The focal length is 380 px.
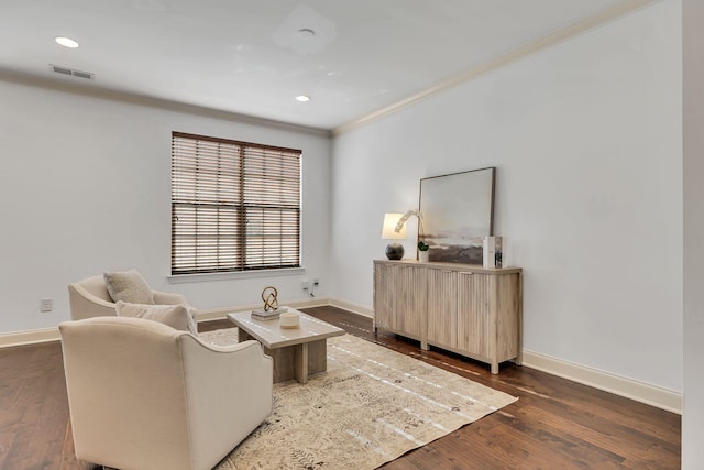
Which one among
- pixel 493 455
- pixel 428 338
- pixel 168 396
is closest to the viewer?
pixel 168 396

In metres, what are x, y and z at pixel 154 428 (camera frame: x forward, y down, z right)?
(1.64, 0.85, -0.86)

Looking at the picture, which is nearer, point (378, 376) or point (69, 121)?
point (378, 376)

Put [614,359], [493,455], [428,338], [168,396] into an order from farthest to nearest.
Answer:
[428,338], [614,359], [493,455], [168,396]

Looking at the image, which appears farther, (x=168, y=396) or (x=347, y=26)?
(x=347, y=26)

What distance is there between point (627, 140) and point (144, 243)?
500 cm

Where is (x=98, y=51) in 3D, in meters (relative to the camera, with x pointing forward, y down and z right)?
(3.41, -1.67, -2.30)

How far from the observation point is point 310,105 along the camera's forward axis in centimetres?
482

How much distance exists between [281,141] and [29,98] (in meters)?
2.89

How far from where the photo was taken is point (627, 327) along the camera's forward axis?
2.71 m

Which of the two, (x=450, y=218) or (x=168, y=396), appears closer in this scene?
(x=168, y=396)

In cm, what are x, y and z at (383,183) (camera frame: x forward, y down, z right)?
(504, -69, 42)

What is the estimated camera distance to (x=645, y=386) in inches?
102

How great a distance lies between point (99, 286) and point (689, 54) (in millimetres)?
3692

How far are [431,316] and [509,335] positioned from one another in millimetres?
740

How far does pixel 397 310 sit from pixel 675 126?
2.78 metres

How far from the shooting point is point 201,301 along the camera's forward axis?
5031 millimetres

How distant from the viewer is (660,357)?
254 cm

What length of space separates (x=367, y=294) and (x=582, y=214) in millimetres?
2975

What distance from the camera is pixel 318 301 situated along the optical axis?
5.97m

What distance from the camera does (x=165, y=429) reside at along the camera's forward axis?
1.63m

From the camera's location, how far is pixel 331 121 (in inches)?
219

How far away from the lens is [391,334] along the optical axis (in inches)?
172
